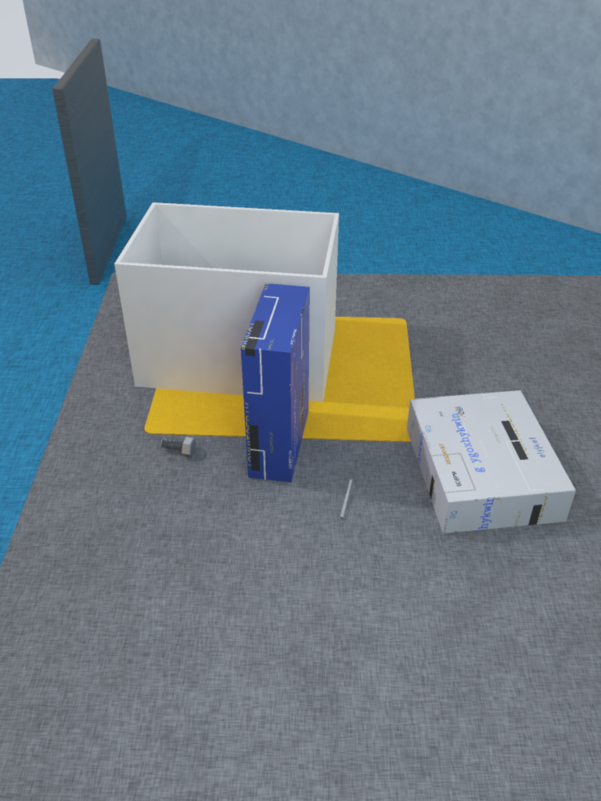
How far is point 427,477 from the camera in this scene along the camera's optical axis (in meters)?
1.062

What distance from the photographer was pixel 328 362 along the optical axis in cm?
126.3

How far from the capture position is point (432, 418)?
109.3 centimetres

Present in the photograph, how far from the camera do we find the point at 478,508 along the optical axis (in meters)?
0.984

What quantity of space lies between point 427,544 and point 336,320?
522 millimetres

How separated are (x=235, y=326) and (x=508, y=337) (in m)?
0.499

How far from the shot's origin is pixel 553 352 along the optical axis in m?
1.320

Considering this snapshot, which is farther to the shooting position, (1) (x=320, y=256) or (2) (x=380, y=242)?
(2) (x=380, y=242)

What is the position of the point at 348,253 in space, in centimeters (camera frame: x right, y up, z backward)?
(21.0, 64.0, -341.3)

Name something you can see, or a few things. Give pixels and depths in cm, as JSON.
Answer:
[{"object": "bolt", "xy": [180, 445], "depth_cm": 111.3}]

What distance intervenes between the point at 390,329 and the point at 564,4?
2.508 meters

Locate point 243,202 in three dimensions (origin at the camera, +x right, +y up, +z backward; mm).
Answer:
(-276, 966, -3811)

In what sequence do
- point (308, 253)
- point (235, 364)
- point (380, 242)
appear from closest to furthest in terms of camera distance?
point (235, 364) → point (308, 253) → point (380, 242)

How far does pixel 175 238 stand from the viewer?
1.288 meters

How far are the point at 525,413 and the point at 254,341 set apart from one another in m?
0.410

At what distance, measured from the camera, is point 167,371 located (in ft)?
3.988

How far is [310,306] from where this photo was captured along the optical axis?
1107 millimetres
